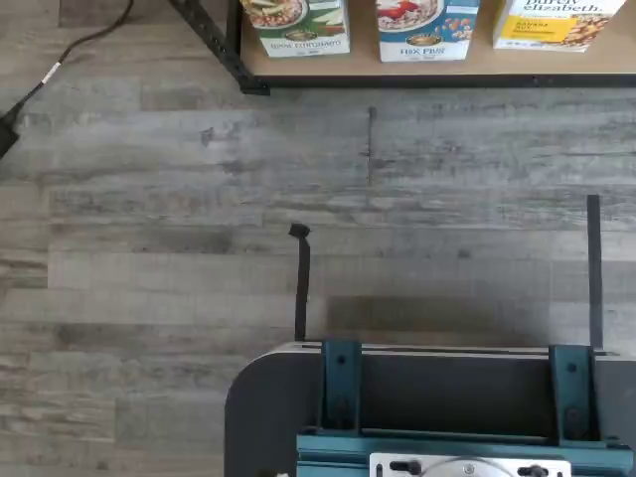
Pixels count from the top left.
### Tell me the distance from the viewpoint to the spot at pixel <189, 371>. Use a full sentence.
The photo places the spot at pixel <189, 371> at a depth of 102.0 cm.

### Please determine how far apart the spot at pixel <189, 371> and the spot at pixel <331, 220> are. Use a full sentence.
Measured point to point, the spot at pixel <189, 371> and the spot at pixel <331, 220> are 35.2 cm apart.

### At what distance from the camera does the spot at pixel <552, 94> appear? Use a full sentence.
The camera is separated from the spot at pixel <552, 94> by 95.4 cm.

